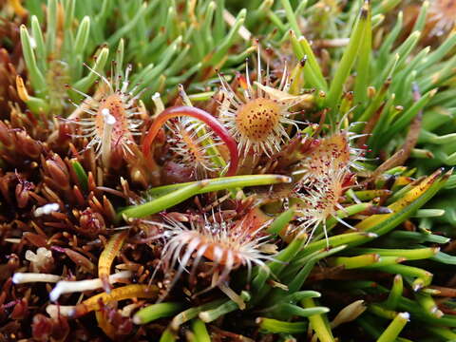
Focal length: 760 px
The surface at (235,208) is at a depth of 9.5 centimeters.
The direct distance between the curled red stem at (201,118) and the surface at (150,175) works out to 1.3 centimeters.
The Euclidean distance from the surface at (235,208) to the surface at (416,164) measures 2.8 centimeters.
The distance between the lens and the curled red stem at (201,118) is 8.8 centimeters.
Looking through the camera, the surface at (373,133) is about 10.3 centimeters away.
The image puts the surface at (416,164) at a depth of 10.5 centimeters.
